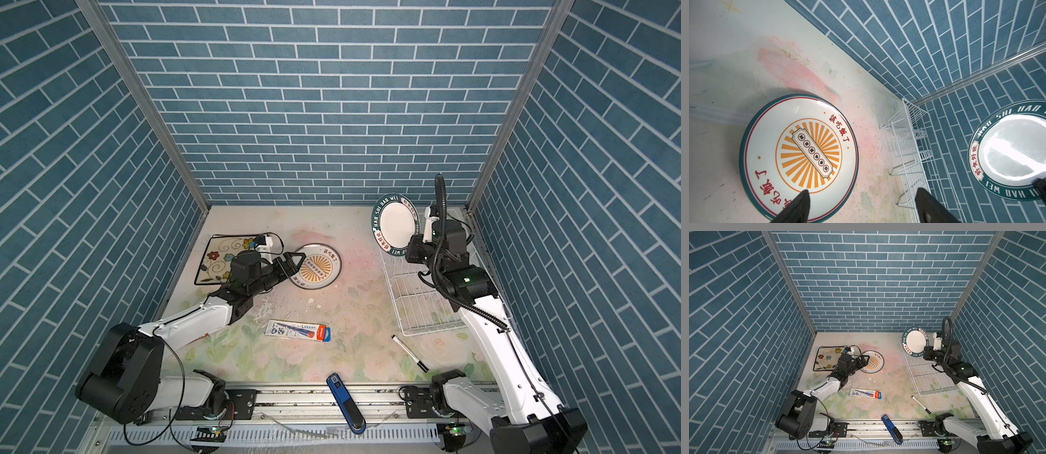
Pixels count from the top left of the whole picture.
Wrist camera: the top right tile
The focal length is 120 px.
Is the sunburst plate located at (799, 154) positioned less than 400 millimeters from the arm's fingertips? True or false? true
